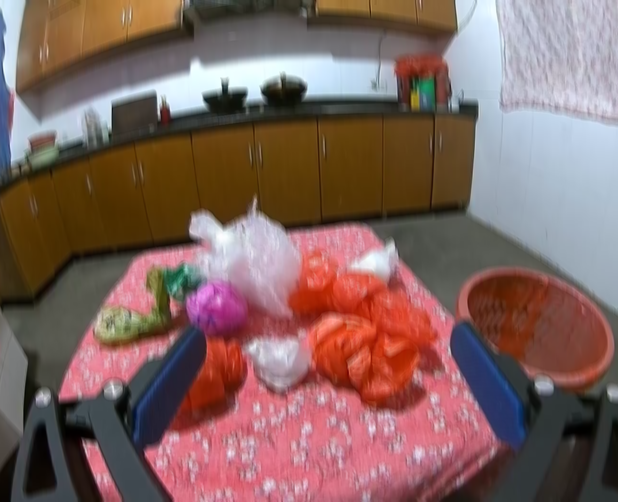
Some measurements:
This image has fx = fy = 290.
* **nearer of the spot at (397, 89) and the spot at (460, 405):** the spot at (460, 405)
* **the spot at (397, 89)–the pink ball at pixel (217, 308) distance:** 236.4 cm
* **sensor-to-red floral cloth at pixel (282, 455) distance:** 21.4 cm
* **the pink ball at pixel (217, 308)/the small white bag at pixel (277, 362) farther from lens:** the pink ball
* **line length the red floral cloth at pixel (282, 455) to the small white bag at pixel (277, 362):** 9.4 cm
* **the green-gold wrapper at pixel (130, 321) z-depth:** 36.4 cm
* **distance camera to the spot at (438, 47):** 186.1 cm
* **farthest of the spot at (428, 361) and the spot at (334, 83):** the spot at (334, 83)
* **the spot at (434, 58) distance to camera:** 182.7 cm
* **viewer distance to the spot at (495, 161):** 161.5 cm
